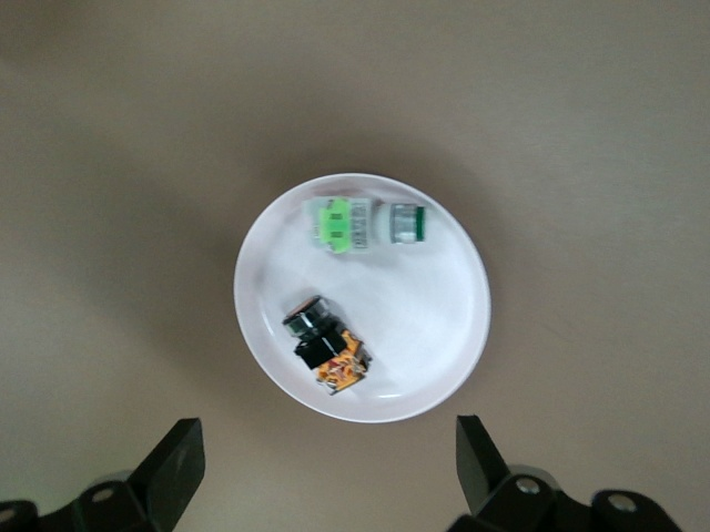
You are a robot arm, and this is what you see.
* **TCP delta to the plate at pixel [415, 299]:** 2.1 inches right, then 0.8 inches up, then 5.8 inches forward
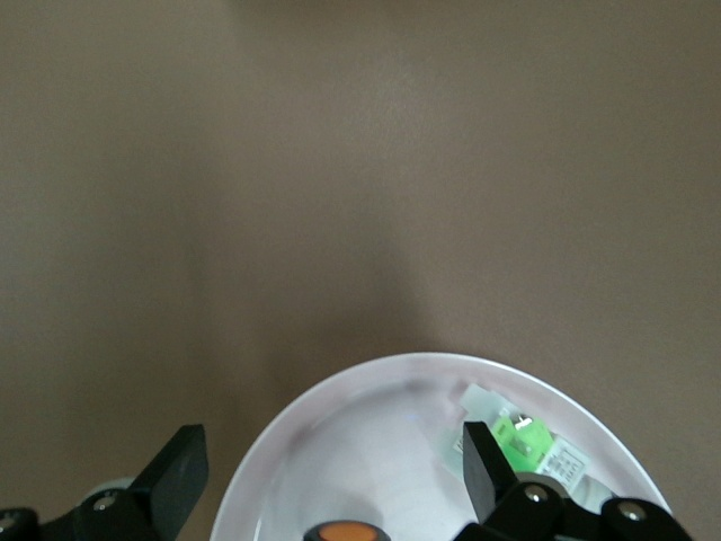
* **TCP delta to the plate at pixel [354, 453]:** 0.3 inches right, then 0.9 inches down, then 1.0 inches forward
